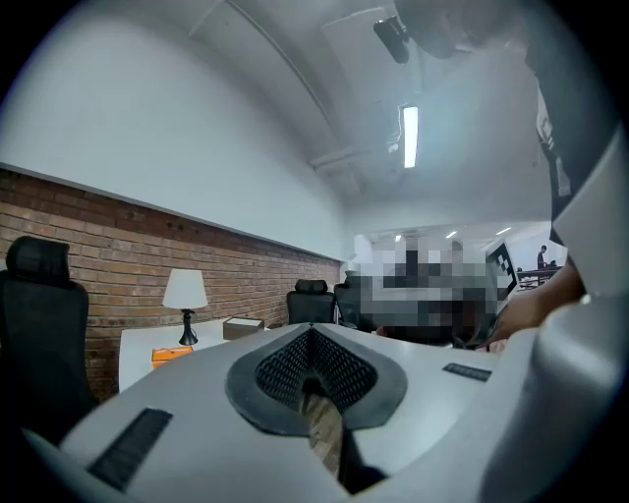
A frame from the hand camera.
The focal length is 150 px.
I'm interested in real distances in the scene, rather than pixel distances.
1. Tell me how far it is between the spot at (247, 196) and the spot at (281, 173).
~0.62 m
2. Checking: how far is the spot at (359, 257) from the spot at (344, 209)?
~1.25 m
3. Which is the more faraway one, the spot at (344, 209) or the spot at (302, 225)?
the spot at (344, 209)
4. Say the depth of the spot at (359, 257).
~3.61 m
